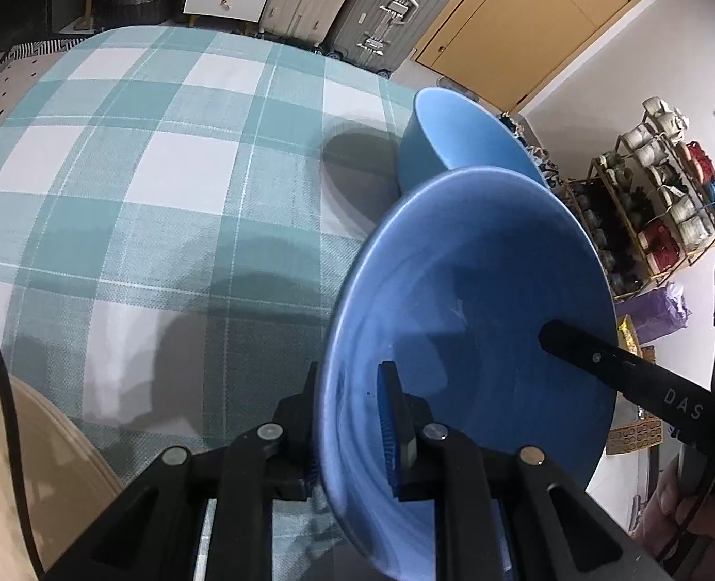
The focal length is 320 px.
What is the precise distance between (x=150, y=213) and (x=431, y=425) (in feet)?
0.674

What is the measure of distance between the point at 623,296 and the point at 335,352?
1.521 meters

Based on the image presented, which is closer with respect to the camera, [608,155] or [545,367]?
[545,367]

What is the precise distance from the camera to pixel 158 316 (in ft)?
0.521

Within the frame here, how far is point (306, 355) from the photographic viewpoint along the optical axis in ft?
0.632

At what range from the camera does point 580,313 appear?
0.144m

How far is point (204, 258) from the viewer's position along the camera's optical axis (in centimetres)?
18.4

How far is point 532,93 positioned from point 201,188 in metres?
2.389

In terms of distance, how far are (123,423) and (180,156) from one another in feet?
0.623

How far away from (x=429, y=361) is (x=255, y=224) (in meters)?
0.145

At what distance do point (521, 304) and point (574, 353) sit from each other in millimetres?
43

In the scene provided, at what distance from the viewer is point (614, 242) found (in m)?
1.136

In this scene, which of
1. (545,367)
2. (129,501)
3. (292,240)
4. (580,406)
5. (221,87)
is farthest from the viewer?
(221,87)

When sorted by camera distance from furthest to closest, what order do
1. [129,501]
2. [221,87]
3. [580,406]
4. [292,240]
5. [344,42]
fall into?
1. [344,42]
2. [221,87]
3. [292,240]
4. [580,406]
5. [129,501]

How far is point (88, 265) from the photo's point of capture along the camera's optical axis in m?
0.144

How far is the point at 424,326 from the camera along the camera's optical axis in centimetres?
16.8

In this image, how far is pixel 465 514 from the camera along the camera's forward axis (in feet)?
0.157

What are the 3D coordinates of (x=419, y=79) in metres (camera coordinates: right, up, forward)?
(0.343, 1.158, 1.442)

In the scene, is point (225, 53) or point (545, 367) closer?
point (545, 367)

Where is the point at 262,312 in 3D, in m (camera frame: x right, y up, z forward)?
(-0.058, -0.014, 0.190)

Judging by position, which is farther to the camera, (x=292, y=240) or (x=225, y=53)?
(x=225, y=53)

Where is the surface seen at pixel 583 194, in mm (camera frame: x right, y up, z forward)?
(1162, 490, 1268)

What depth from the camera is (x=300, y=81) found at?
293mm
